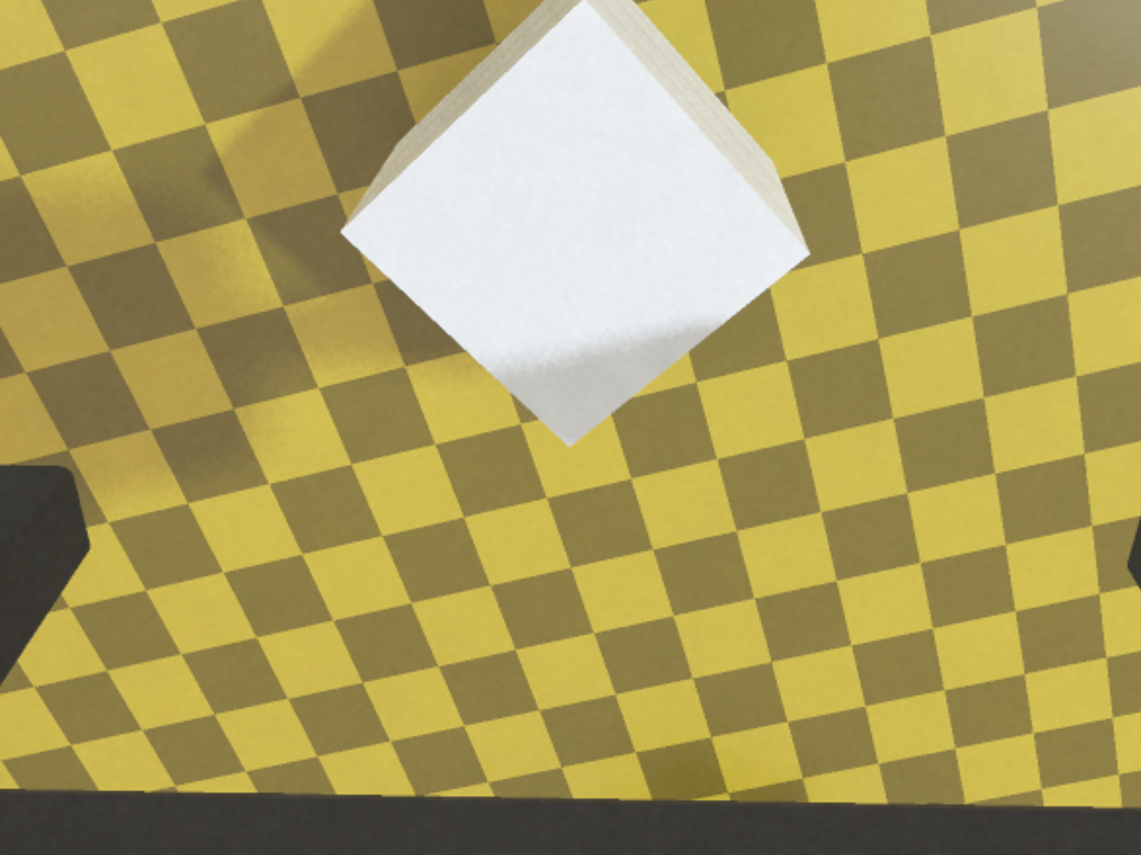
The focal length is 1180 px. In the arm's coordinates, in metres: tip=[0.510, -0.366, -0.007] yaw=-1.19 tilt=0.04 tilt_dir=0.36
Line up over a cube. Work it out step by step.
Cube: pixel (579, 209)
Where the gripper would land: (615, 299)
Offset right in the picture ≈ -0.006 m
Offset up in the picture ≈ 0.013 m
Picture right, in the arm's axes = (cos(yaw), sin(yaw)) = (cos(-1.19), sin(-1.19)) = (0.372, -0.928)
Picture up, in the arm's axes = (-sin(yaw), cos(yaw)) = (0.928, 0.372)
Move = offset right × picture right + offset up × picture up = -0.006 × (0.372, -0.928) + 0.013 × (0.928, 0.372) = (0.010, 0.010) m
Target = tip + move = (0.510, -0.366) + (0.010, 0.010) = (0.520, -0.356) m
Distance to move = √(0.010² + 0.010²) = 0.014 m
Lined up before moving (within 0.02 m)? 0.014 < 0.02, so yes
